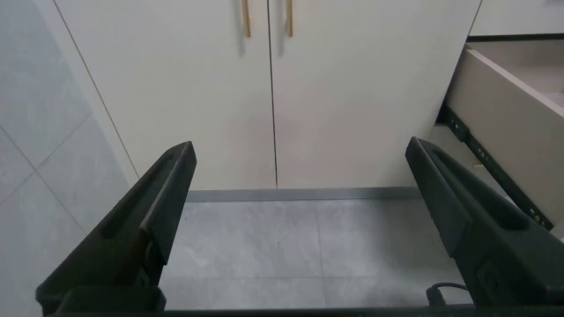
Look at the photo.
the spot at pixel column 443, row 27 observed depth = 58 cm
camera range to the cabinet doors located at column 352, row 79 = 66 cm
